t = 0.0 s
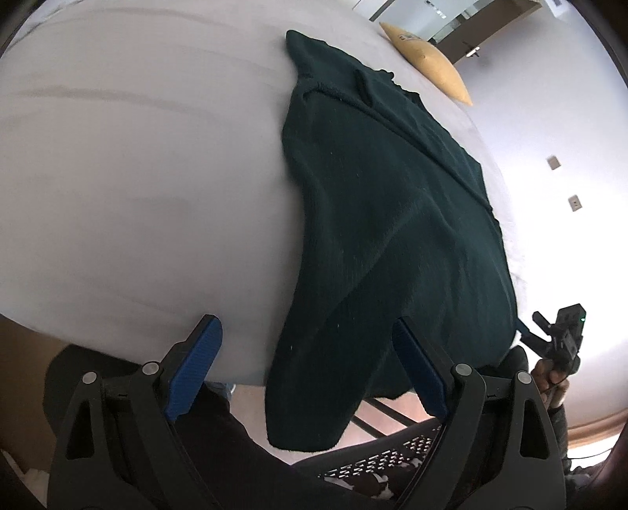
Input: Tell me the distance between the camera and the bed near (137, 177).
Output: The distance between the lens and the bed near (137, 177) is 5.0 inches.
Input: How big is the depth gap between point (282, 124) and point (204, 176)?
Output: The camera's distance to point (282, 124) is greater than its distance to point (204, 176) by 2.0 inches.
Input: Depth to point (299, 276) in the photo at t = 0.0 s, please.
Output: Point (299, 276) in the photo at t = 0.0 s is at a depth of 6.8 inches.
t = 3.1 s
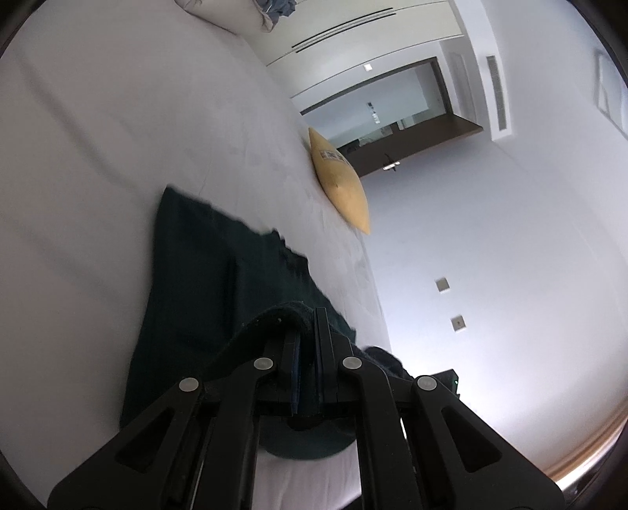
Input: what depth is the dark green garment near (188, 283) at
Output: The depth of the dark green garment near (188, 283) is 9.2 inches.
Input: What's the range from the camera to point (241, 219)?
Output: Along the camera's viewing axis, point (241, 219) is 15.8 inches out.
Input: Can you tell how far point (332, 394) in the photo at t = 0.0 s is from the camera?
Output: Looking through the camera, point (332, 394) in the photo at t = 0.0 s is about 6.0 inches away.
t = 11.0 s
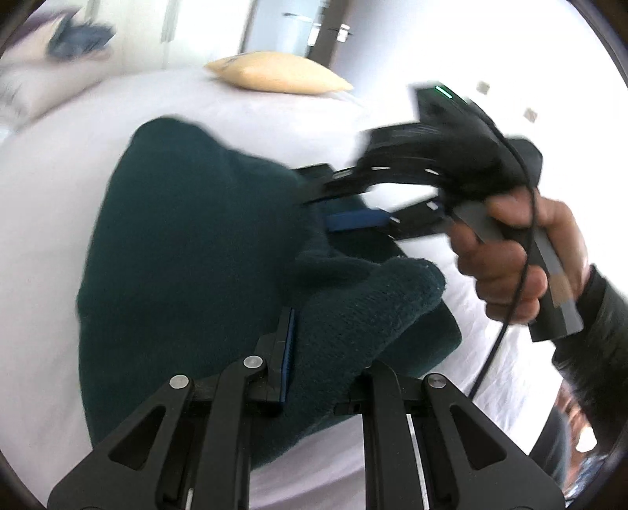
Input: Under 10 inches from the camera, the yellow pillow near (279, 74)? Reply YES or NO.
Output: NO
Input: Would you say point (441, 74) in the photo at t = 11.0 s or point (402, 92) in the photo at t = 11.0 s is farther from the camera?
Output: For point (441, 74) in the photo at t = 11.0 s versus point (402, 92) in the photo at t = 11.0 s, the deeper object is point (402, 92) in the photo at t = 11.0 s.
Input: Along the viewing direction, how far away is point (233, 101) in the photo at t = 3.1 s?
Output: Along the camera's viewing axis, point (233, 101) in the photo at t = 3.1 s is 21.4 inches out.
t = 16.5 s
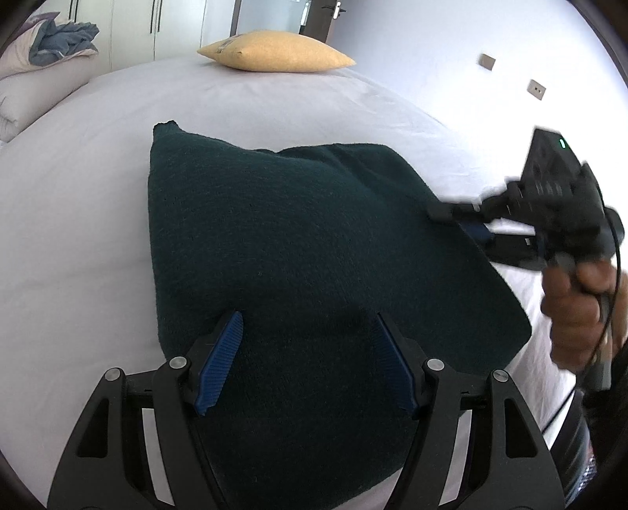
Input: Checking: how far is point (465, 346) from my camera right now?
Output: The distance between the camera and point (465, 346) comes out to 5.8 inches.
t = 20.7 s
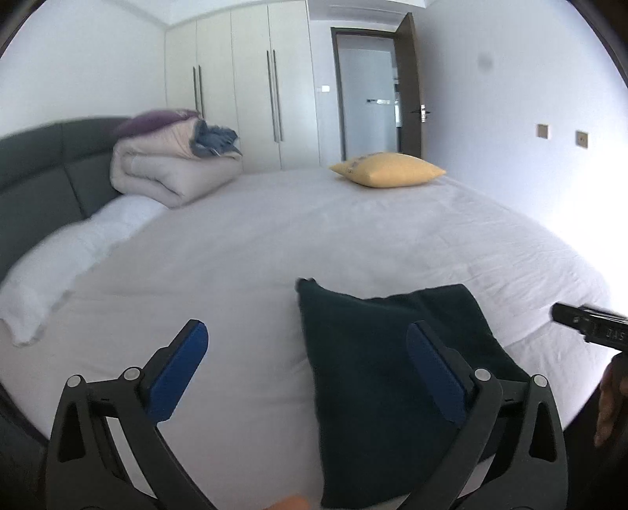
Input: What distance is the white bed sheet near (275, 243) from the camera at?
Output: The white bed sheet near (275, 243) is at a depth of 21.1 inches.
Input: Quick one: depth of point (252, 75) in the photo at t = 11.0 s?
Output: Along the camera's viewing axis, point (252, 75) in the photo at t = 11.0 s is 23.1 inches out.
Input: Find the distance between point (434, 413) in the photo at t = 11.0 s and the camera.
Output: Point (434, 413) in the photo at t = 11.0 s is at a depth of 2.2 inches.
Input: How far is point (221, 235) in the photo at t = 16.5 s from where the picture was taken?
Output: From the look of it, point (221, 235) in the photo at t = 16.5 s is 5.6 inches from the camera.
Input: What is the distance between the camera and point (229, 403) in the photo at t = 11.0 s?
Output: Point (229, 403) in the photo at t = 11.0 s is at a depth of 2.4 inches.
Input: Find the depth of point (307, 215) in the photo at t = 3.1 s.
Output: From where the picture was taken, point (307, 215) in the photo at t = 3.1 s is about 28.2 inches away.
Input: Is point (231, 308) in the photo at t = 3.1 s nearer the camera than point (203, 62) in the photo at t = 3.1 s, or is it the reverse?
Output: Between point (231, 308) in the photo at t = 3.1 s and point (203, 62) in the photo at t = 3.1 s, the lens is nearest to point (231, 308) in the photo at t = 3.1 s.
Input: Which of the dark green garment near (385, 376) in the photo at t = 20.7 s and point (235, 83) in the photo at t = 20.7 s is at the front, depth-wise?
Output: Between the dark green garment near (385, 376) in the photo at t = 20.7 s and point (235, 83) in the photo at t = 20.7 s, the lens is nearest to the dark green garment near (385, 376) in the photo at t = 20.7 s.
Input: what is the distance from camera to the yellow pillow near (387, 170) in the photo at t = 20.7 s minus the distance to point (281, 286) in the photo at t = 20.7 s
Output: Behind point (281, 286) in the photo at t = 20.7 s, at a greater camera distance, sits the yellow pillow near (387, 170) in the photo at t = 20.7 s, by 18.6 inches.
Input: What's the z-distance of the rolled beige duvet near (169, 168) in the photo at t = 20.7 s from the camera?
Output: The camera is separated from the rolled beige duvet near (169, 168) in the photo at t = 20.7 s by 35.1 inches.
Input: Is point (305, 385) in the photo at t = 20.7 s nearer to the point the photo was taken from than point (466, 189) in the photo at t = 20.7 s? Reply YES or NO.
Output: YES
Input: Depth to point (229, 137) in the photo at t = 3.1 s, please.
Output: The image puts point (229, 137) in the photo at t = 3.1 s at a depth of 18.1 inches.
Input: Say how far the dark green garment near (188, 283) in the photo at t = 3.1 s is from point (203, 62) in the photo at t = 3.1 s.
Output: distance from the dark green garment near (188, 283) in the photo at t = 3.1 s to point (203, 62) in the photo at t = 3.1 s is roughly 24.7 inches
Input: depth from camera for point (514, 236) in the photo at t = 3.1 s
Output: The z-distance from the camera to point (514, 236) in the photo at t = 3.1 s is 63.9 inches.
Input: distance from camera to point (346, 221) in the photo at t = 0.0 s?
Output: Point (346, 221) in the photo at t = 0.0 s has a depth from the camera of 7.7 inches.
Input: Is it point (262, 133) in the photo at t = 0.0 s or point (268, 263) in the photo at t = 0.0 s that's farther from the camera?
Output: In terms of distance to the camera, between point (262, 133) in the photo at t = 0.0 s and point (268, 263) in the photo at t = 0.0 s the larger belongs to point (262, 133) in the photo at t = 0.0 s.
